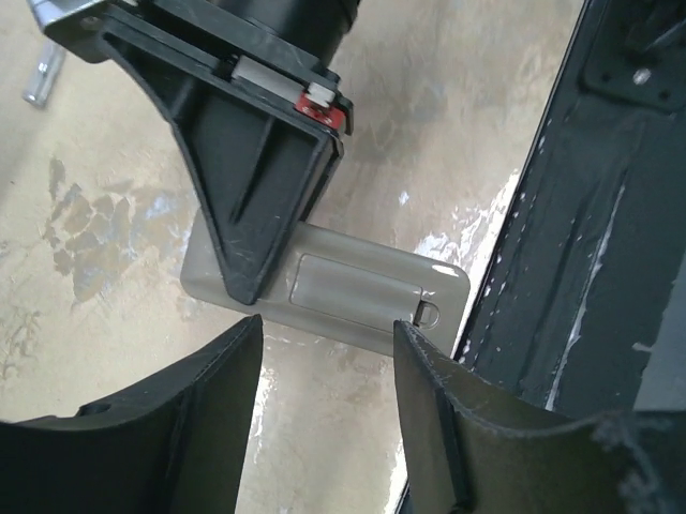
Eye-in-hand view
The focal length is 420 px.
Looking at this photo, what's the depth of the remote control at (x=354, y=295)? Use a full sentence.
In this image, the depth of the remote control at (x=354, y=295) is roughly 18.1 centimetres.
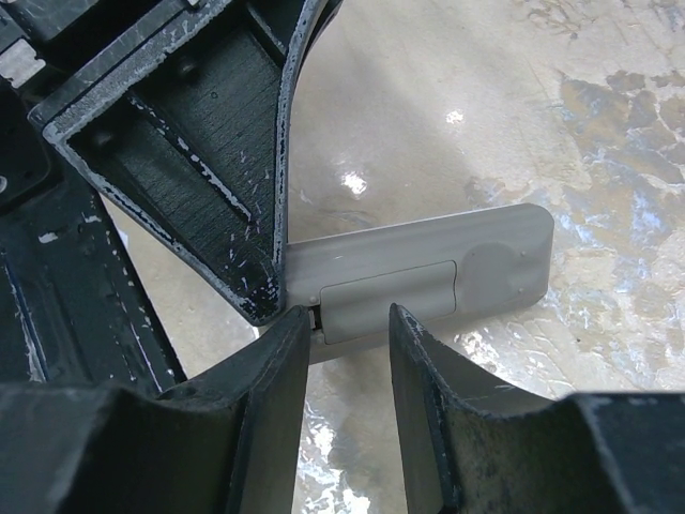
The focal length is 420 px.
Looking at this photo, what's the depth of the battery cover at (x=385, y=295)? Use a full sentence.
In this image, the depth of the battery cover at (x=385, y=295) is roughly 15.7 centimetres.
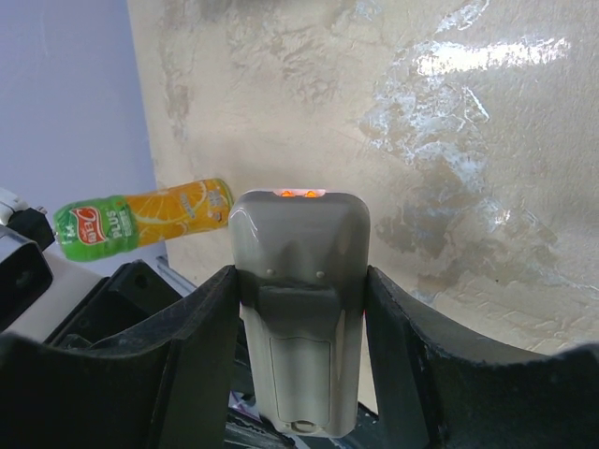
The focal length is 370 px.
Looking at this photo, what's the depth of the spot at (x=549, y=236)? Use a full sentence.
In this image, the depth of the spot at (x=549, y=236) is roughly 20.1 centimetres.
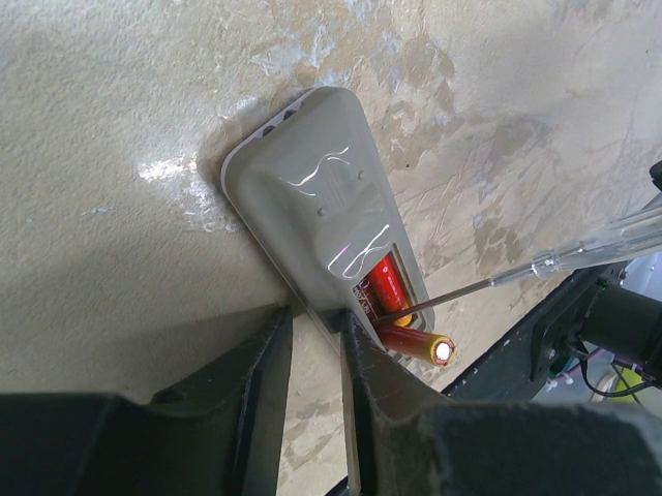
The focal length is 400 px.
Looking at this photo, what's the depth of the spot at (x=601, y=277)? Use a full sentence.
In this image, the depth of the spot at (x=601, y=277) is roughly 40.1 centimetres.
